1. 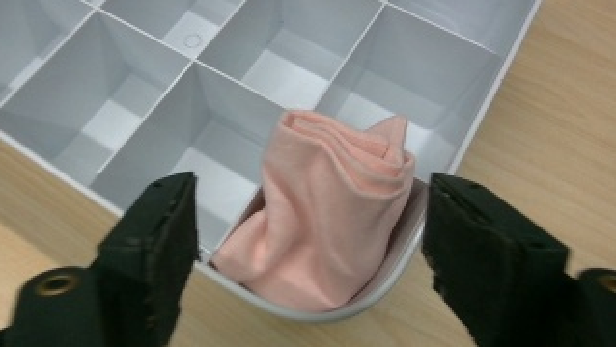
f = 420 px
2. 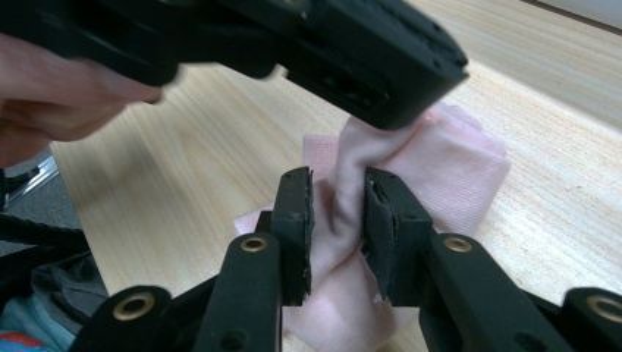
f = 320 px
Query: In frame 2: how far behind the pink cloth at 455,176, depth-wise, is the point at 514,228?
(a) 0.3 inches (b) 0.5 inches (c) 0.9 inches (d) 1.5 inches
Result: (c) 0.9 inches
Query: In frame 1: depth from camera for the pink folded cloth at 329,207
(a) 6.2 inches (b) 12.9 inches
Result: (a) 6.2 inches
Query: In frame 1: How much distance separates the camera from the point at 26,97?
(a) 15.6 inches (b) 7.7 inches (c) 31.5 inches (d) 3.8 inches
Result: (b) 7.7 inches
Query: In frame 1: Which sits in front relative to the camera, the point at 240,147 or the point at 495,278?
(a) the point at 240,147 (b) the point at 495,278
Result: (b) the point at 495,278
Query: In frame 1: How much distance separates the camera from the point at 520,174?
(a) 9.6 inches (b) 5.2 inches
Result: (a) 9.6 inches
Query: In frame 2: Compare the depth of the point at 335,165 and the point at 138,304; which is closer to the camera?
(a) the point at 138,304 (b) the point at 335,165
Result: (a) the point at 138,304
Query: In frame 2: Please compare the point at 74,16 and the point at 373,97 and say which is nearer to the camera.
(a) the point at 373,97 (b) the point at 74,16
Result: (b) the point at 74,16
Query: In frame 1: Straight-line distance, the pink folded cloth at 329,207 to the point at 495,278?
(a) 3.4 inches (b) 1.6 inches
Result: (a) 3.4 inches
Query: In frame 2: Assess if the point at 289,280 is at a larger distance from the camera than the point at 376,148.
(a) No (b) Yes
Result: (a) No
